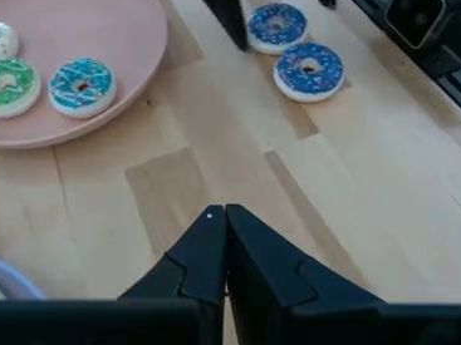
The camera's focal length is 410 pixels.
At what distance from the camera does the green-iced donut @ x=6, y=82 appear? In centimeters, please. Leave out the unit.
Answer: 30.6
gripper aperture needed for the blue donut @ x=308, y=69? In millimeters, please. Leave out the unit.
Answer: 46
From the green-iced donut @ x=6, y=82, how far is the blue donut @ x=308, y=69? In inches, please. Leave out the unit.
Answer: 8.9
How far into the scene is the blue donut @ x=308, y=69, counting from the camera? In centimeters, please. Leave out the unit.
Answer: 29.7
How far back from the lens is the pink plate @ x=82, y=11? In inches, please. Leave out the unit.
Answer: 14.1
